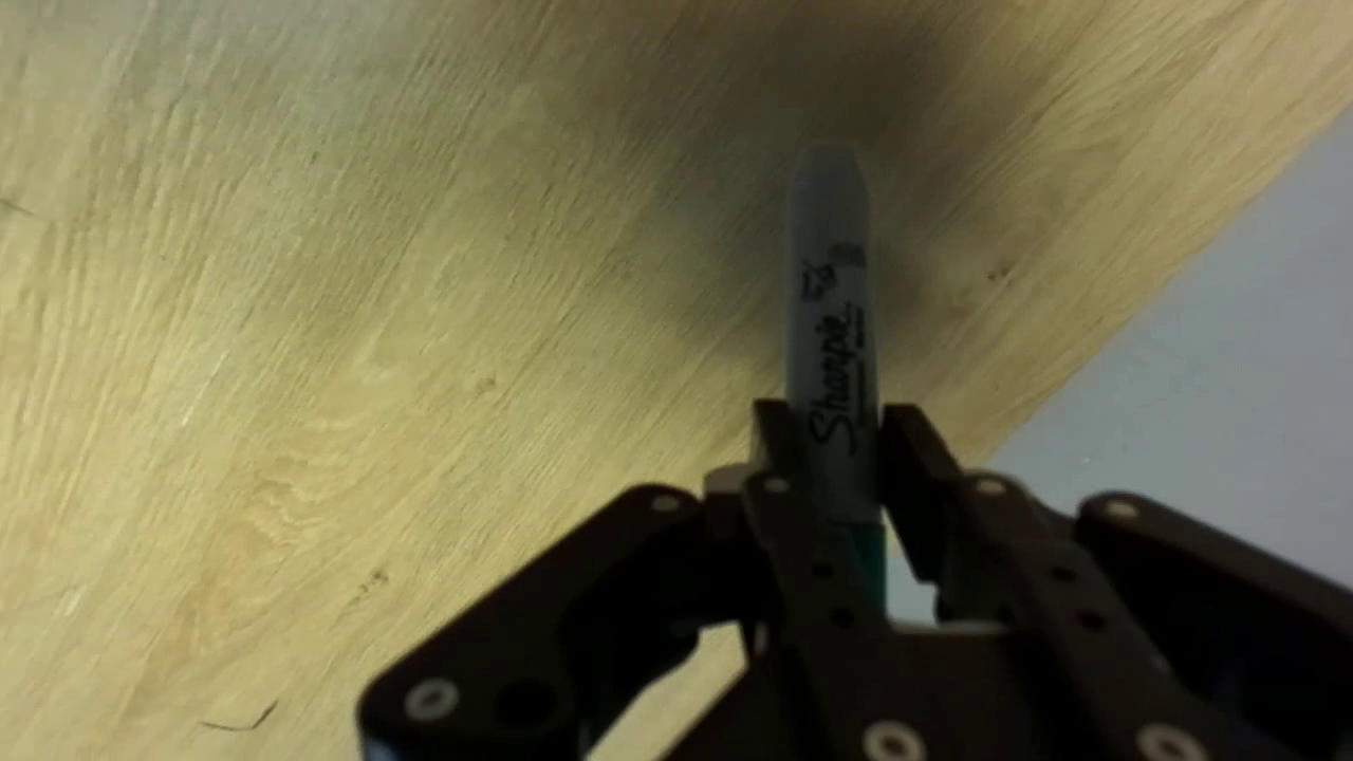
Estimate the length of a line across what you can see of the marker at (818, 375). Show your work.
Actual size ≈ 2.0 cm
Opposite edges: (787, 377), (876, 373)
Apparent size = √((876 - 787)² + (377 - 373)²) = 89 px
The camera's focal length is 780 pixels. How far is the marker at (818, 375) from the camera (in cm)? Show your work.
Distance = focal length × actual size / apparent size = 780 × 2.0 / 89 = 17.5 cm
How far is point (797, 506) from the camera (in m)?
0.120
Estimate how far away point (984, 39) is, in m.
0.318
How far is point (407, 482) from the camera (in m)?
0.367
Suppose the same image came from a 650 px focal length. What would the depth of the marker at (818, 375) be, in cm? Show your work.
Distance = focal length × actual size / apparent size = 650 × 2.0 / 89 = 14.6 cm
